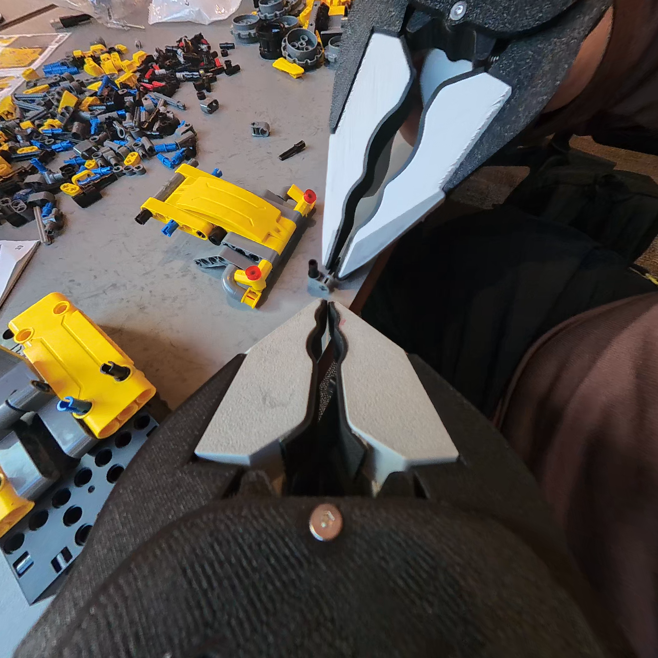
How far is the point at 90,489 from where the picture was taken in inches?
3.87

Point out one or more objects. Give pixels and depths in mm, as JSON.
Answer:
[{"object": "table", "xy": [142, 284], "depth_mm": 167}]

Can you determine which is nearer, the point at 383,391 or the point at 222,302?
the point at 383,391

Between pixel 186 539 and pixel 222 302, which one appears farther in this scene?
pixel 222 302

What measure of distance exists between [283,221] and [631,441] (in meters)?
0.21

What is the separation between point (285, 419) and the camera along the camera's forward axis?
0.240 feet

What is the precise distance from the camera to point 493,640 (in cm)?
3.8

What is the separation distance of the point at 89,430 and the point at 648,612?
0.22m

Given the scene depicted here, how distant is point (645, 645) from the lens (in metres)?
0.10

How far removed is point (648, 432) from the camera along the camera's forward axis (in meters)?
0.12

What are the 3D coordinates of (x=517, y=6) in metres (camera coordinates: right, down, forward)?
(0.066, -0.113, 0.097)

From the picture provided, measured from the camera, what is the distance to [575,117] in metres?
0.17

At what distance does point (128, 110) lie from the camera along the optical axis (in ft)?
0.83

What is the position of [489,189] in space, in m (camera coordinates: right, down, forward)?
(0.680, -0.592, 1.170)

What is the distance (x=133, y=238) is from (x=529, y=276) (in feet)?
1.05

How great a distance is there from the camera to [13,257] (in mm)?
174

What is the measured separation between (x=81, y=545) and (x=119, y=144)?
26.9 cm

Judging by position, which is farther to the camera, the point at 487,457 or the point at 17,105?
the point at 17,105
